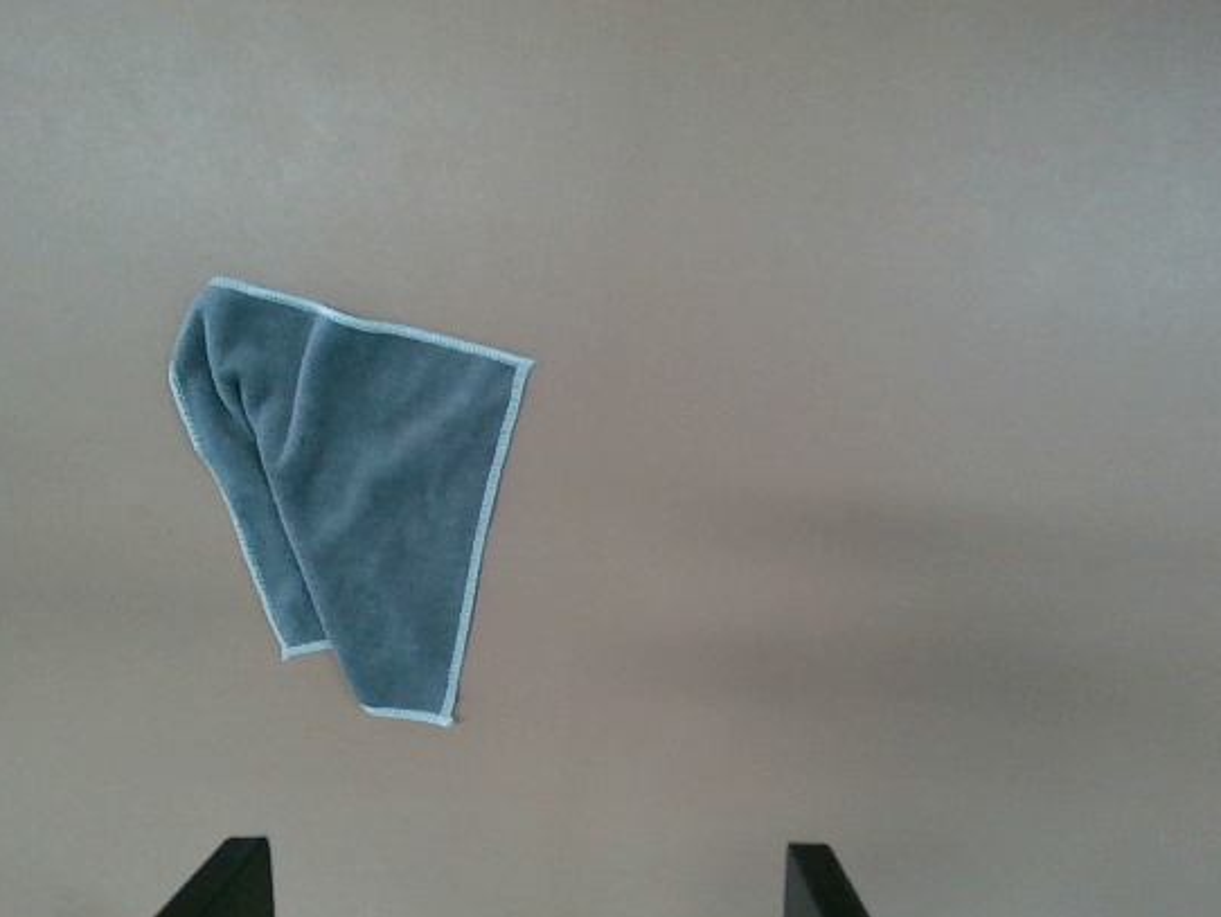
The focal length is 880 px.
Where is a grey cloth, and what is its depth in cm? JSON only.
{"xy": [352, 438], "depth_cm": 52.0}
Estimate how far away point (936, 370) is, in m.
0.51
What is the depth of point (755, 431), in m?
0.52
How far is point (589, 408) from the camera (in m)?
0.52
